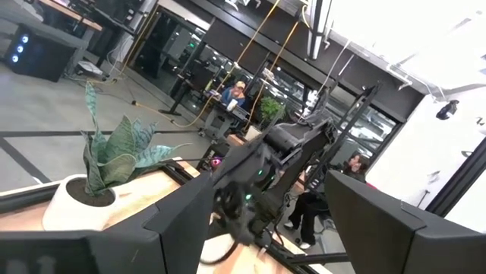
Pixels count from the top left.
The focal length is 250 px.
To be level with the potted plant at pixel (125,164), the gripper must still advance 9.4 inches.
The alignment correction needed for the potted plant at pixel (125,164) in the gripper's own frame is 7.6 inches to the left and 4.2 inches down.
